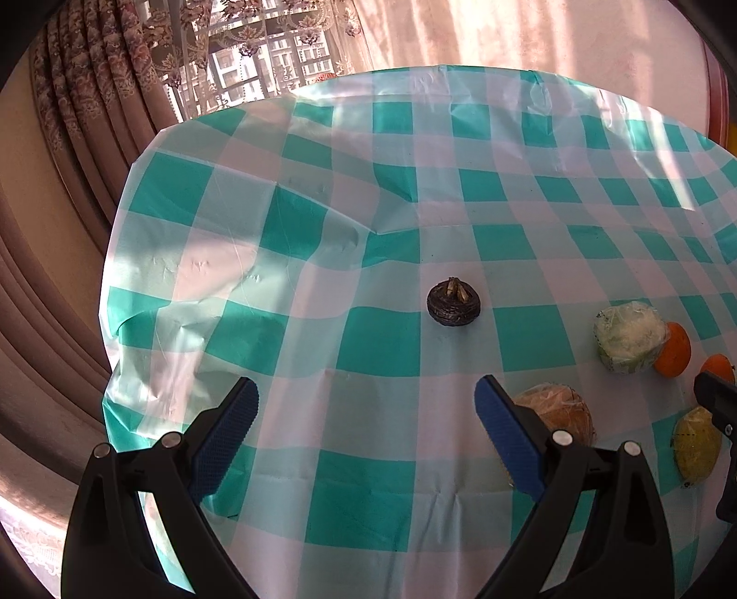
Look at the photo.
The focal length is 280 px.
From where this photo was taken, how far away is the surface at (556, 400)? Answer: Roughly 0.118 m
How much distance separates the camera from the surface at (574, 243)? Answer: Roughly 0.232 m
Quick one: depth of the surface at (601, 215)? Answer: Roughly 0.253 m
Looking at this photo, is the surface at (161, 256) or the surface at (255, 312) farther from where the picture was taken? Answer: The surface at (255, 312)
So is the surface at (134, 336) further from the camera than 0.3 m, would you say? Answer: No
